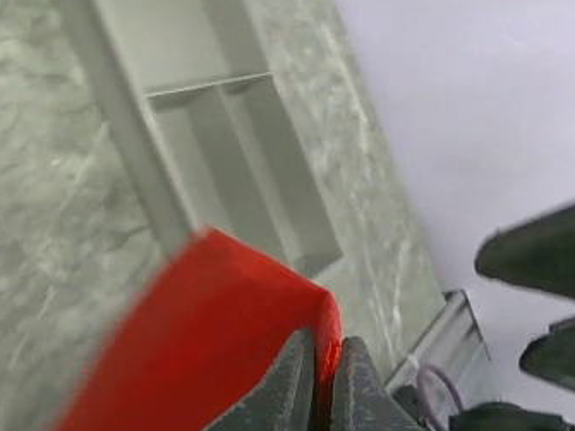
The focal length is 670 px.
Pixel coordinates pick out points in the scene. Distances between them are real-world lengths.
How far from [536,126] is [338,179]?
0.696ft

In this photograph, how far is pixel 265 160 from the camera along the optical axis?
505 mm

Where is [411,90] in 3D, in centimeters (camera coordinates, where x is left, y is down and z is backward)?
(-12.9, -12.9, -69.6)

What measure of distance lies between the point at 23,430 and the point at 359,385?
0.25 m

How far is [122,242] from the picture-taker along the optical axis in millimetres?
383

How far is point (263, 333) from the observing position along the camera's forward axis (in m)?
0.17

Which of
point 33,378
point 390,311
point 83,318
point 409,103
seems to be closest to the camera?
point 33,378

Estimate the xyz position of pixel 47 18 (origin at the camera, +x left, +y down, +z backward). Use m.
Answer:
(0.128, -0.105, -0.385)

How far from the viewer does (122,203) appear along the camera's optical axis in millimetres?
390

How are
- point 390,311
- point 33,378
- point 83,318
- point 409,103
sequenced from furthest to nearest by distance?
point 409,103, point 390,311, point 83,318, point 33,378

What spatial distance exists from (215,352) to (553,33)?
549mm

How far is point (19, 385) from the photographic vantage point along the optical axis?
314mm

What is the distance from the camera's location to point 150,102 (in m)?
0.40

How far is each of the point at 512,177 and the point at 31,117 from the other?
472mm

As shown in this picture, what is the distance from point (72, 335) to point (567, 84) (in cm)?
49.6

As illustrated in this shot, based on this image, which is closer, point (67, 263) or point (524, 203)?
point (67, 263)

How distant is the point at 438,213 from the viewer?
2.359ft

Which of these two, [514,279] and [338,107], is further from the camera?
[338,107]

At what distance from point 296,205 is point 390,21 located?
280mm

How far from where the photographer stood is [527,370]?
17.1 cm

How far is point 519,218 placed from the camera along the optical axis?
2.221 ft

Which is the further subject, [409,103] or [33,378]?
[409,103]

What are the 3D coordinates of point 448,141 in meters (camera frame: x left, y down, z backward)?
(-0.168, -0.076, -0.692)
